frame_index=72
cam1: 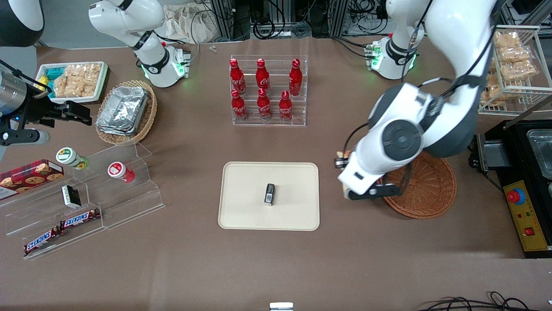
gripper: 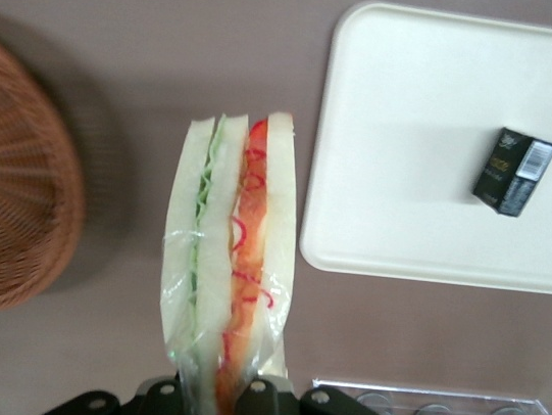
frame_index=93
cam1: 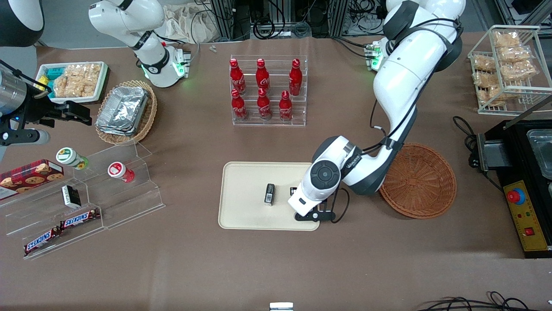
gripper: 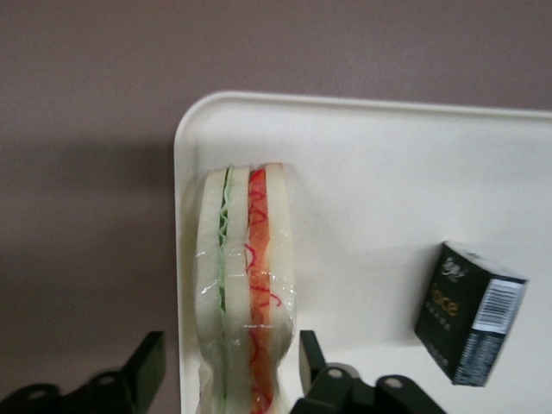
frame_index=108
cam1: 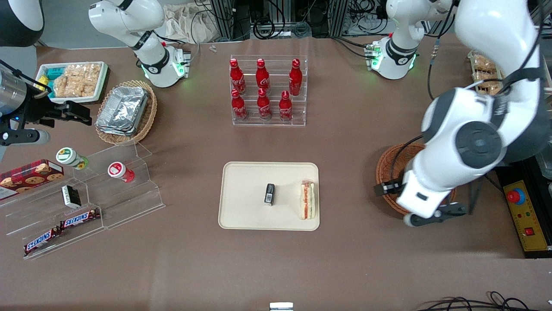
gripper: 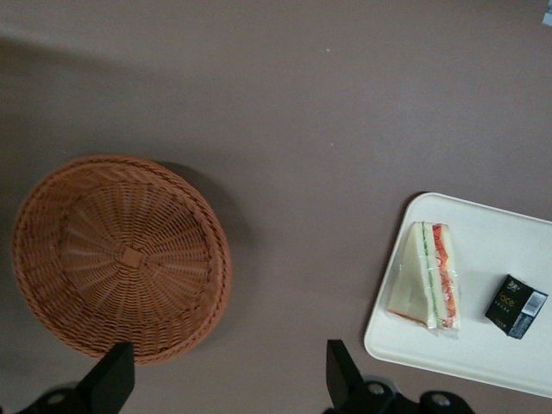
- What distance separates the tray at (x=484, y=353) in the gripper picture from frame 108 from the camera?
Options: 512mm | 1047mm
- 512mm
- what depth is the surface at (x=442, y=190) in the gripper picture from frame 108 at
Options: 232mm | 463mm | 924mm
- 463mm
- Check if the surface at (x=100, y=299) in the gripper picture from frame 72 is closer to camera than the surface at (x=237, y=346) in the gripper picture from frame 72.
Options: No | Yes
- No
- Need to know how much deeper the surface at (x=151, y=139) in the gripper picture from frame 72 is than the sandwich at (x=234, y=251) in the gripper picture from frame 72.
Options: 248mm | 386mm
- 248mm
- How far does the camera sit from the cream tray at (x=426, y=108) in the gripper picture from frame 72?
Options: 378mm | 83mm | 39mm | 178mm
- 378mm
